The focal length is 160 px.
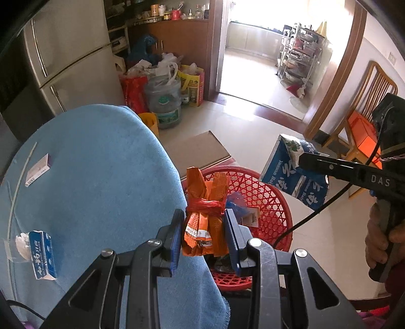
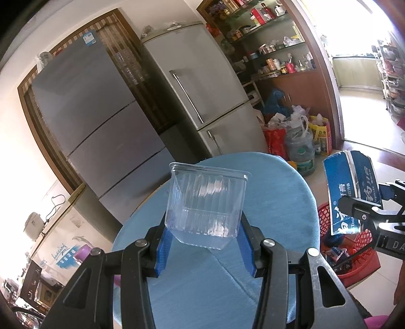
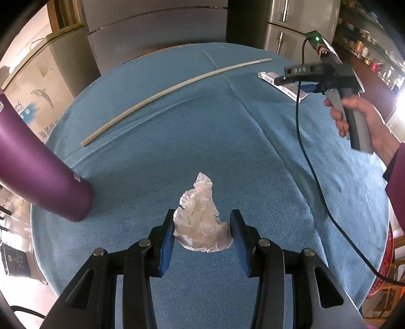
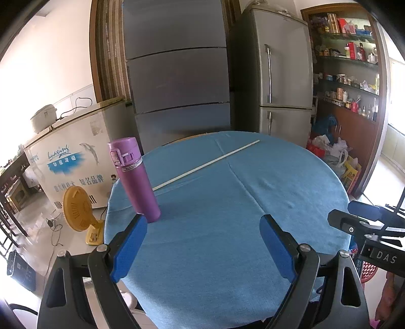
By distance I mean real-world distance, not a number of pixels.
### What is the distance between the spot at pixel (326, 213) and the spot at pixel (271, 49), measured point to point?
971 millimetres

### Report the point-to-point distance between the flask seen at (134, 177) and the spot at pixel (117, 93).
1472 millimetres

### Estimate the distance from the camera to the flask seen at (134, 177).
292 millimetres

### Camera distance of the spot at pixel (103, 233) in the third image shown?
142 millimetres

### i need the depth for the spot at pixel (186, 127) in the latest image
885 millimetres

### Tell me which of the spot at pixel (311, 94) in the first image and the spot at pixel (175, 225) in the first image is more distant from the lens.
The spot at pixel (311, 94) in the first image

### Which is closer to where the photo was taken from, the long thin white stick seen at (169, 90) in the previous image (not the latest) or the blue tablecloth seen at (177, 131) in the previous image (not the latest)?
The blue tablecloth

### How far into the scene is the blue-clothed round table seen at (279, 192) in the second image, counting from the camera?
422 millimetres

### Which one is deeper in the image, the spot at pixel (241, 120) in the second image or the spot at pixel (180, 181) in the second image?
The spot at pixel (241, 120) in the second image

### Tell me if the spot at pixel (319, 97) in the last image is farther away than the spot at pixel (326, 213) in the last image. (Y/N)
Y

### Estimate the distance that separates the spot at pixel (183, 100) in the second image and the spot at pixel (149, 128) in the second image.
281 millimetres

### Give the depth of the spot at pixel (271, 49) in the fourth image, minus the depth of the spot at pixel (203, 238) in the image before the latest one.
575 millimetres

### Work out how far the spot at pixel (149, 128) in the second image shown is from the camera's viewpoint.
843 millimetres

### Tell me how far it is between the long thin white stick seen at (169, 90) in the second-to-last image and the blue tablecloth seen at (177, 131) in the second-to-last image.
111 millimetres

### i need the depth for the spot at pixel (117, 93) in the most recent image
1268 millimetres

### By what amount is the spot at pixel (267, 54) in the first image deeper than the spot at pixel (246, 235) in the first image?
2446 millimetres

